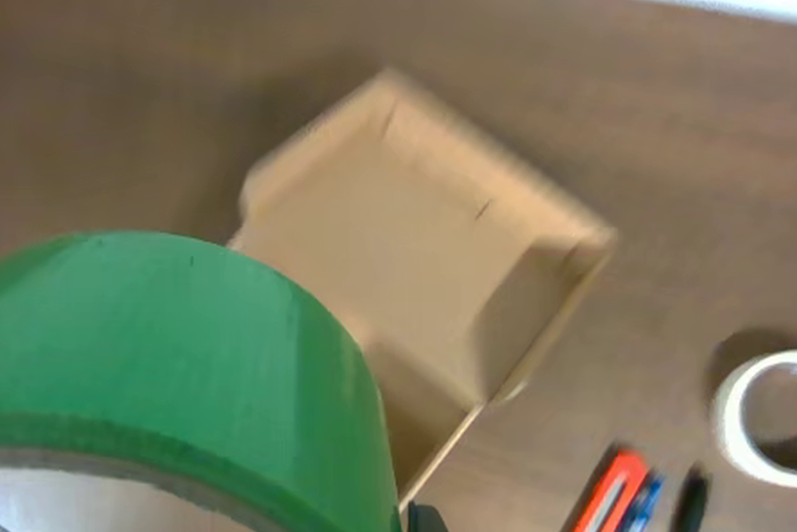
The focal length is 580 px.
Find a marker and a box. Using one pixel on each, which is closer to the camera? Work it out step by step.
Marker: pixel (694, 502), depth ≈ 41.6 cm
Box: pixel (427, 233), depth ≈ 47.0 cm
Comparison: 41.6 < 47.0
Closer: marker
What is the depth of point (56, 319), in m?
0.068
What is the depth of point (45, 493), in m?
0.114
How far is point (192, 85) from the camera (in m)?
0.511
